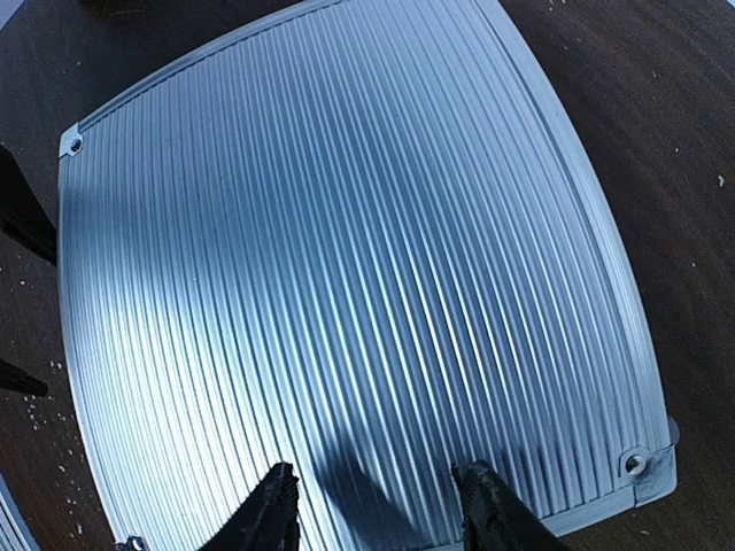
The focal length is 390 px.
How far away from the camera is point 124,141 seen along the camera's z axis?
0.428ft

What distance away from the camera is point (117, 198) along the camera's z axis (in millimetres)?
125

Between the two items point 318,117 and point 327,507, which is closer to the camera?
point 327,507

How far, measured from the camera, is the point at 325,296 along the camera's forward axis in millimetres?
106

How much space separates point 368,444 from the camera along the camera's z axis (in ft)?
0.32

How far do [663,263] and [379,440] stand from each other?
15.1 centimetres

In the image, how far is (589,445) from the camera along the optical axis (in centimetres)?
8.9

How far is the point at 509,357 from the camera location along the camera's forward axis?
0.10 m

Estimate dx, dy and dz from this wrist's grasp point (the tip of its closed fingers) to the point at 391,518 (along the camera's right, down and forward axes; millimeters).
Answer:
(3, 12, 0)

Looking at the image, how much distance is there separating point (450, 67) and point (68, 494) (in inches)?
13.19

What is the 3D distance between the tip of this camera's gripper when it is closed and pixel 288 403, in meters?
0.03

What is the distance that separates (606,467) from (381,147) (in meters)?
0.11

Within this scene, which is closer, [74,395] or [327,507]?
[327,507]

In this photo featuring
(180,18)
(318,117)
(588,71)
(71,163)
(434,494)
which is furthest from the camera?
(180,18)

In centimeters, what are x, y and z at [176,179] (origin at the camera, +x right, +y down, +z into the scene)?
(-6.9, -3.2, 12.1)

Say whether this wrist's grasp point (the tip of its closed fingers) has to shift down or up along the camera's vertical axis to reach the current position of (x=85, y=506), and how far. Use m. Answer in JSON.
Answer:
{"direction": "down", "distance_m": 0.104}

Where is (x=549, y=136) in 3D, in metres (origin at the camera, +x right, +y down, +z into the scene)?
(0.053, -0.042, 0.105)

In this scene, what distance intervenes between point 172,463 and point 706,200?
0.26m

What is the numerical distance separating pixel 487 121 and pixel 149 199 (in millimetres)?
117

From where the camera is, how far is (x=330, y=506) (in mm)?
95

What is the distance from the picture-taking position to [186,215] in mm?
118

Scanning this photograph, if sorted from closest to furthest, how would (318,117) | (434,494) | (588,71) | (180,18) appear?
(434,494), (318,117), (588,71), (180,18)

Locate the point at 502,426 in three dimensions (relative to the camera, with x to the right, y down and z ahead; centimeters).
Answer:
(3.4, 4.0, 9.3)

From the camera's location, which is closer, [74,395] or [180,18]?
[74,395]

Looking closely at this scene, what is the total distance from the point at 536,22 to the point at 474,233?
0.16m

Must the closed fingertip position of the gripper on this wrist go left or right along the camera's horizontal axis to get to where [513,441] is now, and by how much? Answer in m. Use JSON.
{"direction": "right", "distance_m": 0.035}

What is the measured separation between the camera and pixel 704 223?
0.14 metres
